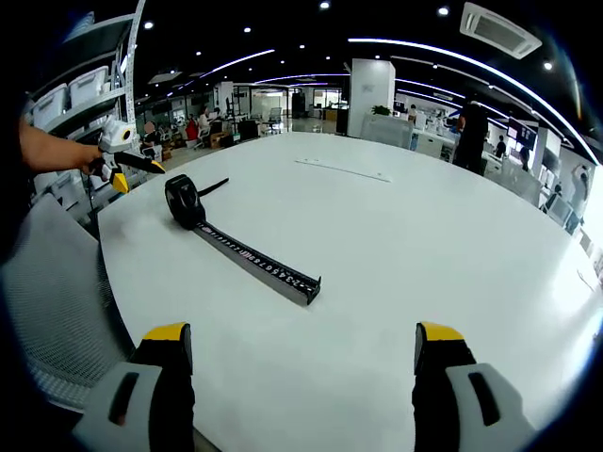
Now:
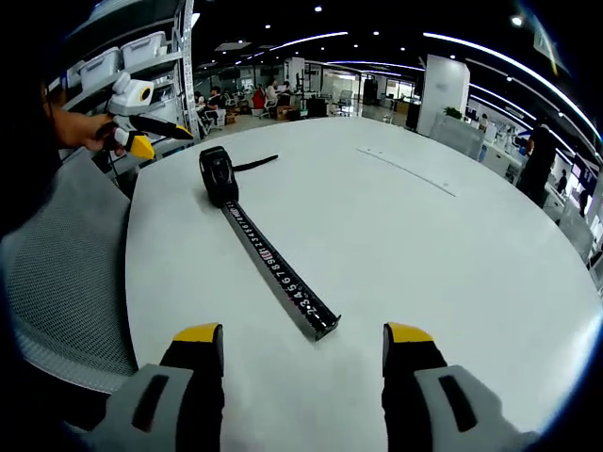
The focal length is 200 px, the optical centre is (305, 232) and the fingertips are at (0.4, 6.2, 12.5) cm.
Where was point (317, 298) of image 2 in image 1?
[297, 273]
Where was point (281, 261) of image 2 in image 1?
[259, 255]
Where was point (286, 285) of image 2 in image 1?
[270, 271]
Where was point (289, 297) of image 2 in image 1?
[276, 278]
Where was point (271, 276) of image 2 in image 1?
[256, 268]
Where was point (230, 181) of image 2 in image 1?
[197, 204]
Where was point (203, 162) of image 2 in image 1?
[171, 190]
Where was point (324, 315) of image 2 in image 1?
[307, 283]
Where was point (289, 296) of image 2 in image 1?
[276, 277]
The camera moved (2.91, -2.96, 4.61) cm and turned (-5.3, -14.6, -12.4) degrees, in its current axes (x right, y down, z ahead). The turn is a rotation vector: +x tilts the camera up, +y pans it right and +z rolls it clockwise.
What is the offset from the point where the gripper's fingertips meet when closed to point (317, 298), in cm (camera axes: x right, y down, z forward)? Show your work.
Same point in image 1: (297, 273)
Lens distortion: small
Corrected for the turn = (297, 273) rotated by (5.3, 14.6, 12.4) degrees = (341, 257)
Shift in y = 257 - 298 = -41 px
Pixels from centre = 257 - 232 = 25 px
Depth = (focal length * move down - pixels from centre * move ahead) / shift = (200 * (-2.96) - 25 * 4.61) / (-41) = (-592 - 115.25) / (-41) = -707.25 / (-41) = 17.2 cm
Right of the camera: about 1.1 cm
Down from the camera: about 5.9 cm
From the fingertips = (right, down, depth) - fingertips = (1.1, 5.9, 17.2) - (0.4, 6.2, 12.5) = (0.7, -0.3, 4.7) cm
Would the fingertips close on that exact spot? no
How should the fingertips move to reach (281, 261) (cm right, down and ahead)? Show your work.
Same point in image 1: (259, 255)
Lens distortion: small
Corrected for the turn = (259, 255) rotated by (5.3, 14.6, 12.4) degrees = (309, 231)
Shift in y = 231 - 261 = -30 px
Pixels from centre = 231 - 232 = -1 px
Depth = (focal length * move down - pixels from centre * move ahead) / shift = (200 * (-2.96) - (-1) * 4.61) / (-30) = (-592 - (-4.61)) / (-30) = -587.39 / (-30) = 19.6 cm
Right of the camera = (x - centre x) * depth / focal length = (281 - 305) * 19.6 / 200 = -2.4 cm
Down from the camera = (y - centre y) * depth / focal length = (261 - 232) * 19.6 / 200 = 2.8 cm
From the fingertips = (right, down, depth) - fingertips = (-2.4, 2.8, 19.6) - (0.4, 6.2, 12.5) = (-2.8, -3.4, 7.1) cm
Would the fingertips close on that exact spot? no
